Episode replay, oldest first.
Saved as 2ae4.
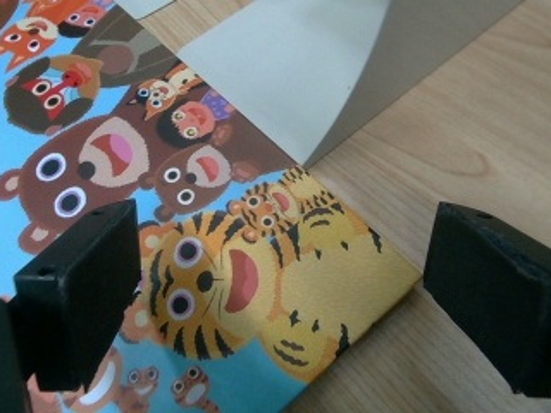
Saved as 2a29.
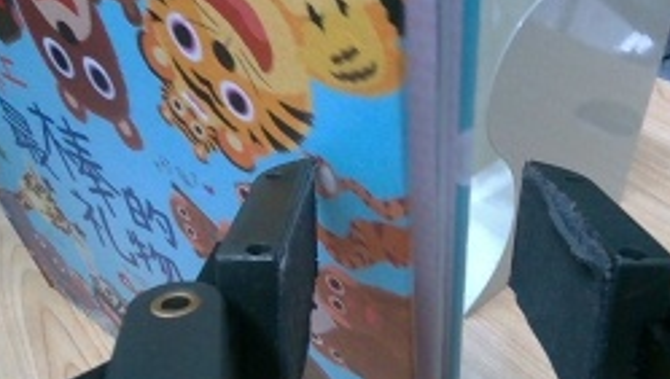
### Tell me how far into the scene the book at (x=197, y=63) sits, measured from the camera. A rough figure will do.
It's about 11 centimetres away.

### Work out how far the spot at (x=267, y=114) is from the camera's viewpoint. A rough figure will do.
The camera is 10 centimetres from the spot at (x=267, y=114).

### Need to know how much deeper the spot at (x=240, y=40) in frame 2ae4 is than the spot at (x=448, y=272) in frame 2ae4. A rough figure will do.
8 centimetres more distance.

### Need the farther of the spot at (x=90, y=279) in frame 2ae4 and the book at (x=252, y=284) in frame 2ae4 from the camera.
The book at (x=252, y=284) in frame 2ae4 is further away.

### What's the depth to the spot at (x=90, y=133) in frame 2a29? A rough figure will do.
It's about 19 centimetres away.

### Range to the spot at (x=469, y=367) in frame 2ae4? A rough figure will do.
Roughly 10 centimetres from the viewpoint.

